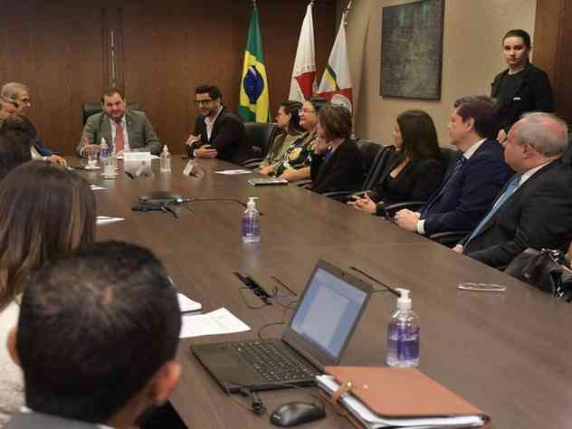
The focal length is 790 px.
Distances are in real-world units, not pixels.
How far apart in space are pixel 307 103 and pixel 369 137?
8.19ft

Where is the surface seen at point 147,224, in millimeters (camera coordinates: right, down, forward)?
(-614, 46, 3460)

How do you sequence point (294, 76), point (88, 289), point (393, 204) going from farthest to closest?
point (294, 76)
point (393, 204)
point (88, 289)

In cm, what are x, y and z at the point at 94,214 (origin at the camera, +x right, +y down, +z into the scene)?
(-42, 0, 173)

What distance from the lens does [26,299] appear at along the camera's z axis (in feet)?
3.09

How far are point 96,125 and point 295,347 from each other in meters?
4.95

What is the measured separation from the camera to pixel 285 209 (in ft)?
12.8

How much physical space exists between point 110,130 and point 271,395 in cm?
516

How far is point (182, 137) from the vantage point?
907cm

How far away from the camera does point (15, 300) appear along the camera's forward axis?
1.56 metres

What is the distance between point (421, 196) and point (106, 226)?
192 centimetres

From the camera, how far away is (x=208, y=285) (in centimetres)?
248

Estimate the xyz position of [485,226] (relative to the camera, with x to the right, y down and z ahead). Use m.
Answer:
(0.89, 0.05, 3.54)

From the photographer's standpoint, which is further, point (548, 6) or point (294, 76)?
point (294, 76)

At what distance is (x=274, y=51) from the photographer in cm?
905

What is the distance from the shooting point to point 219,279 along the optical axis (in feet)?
8.38

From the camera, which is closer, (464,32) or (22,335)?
(22,335)

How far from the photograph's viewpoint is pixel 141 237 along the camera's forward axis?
318 centimetres

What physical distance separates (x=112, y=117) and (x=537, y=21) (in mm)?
3353

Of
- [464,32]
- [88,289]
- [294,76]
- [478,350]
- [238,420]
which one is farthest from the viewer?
[294,76]

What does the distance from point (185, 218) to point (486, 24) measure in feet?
11.5

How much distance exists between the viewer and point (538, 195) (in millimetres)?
3260

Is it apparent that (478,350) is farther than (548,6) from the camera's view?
No
